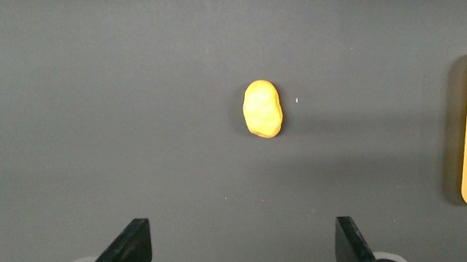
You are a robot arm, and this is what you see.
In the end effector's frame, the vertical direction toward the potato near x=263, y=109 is up.
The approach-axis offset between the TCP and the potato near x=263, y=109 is 332 mm.
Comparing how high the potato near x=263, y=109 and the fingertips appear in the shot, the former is higher.
